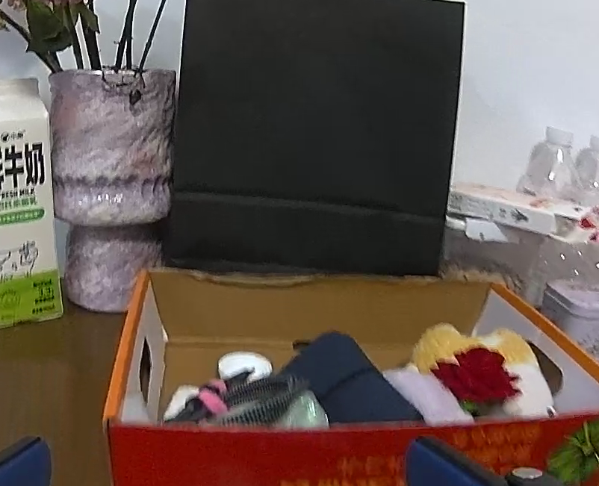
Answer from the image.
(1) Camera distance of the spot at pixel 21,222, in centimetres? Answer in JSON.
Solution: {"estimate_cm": 46.3}
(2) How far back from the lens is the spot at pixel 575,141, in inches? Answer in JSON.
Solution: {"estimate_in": 23.7}
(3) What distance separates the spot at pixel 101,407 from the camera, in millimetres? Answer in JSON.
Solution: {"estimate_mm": 372}
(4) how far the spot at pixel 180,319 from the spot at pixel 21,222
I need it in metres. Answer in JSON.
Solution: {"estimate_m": 0.173}
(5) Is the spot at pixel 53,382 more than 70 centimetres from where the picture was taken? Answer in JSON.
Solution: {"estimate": false}
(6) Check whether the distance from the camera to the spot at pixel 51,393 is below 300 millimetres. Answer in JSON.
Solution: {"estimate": false}
